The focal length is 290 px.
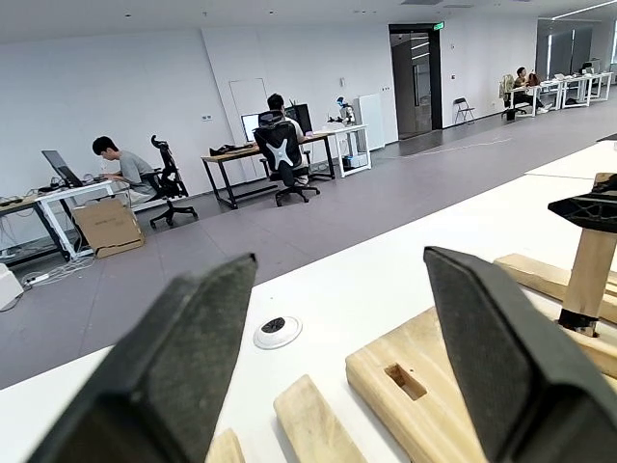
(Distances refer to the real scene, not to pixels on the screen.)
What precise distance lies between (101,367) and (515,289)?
8.3 cm

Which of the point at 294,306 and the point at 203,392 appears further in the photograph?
the point at 294,306

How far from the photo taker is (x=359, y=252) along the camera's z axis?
516mm

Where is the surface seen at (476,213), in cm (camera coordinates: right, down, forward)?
(30.9, -6.6, 57.7)

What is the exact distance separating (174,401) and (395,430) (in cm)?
18.8

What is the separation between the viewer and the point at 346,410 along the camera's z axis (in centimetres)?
23.5

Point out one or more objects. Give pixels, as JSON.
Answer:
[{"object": "dark doorway", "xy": [416, 87]}]

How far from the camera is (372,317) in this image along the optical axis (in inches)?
14.03

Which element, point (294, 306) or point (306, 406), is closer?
point (306, 406)

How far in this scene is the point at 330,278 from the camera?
1.488 feet

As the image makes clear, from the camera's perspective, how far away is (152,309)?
6.2 centimetres

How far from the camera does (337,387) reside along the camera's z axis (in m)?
0.259

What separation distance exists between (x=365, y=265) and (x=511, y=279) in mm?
408

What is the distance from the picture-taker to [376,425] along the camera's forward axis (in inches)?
8.62

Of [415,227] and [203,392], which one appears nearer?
[203,392]

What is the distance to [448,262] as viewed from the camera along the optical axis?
0.078 m

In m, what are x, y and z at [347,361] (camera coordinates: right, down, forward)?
(0.024, 0.101, 0.258)
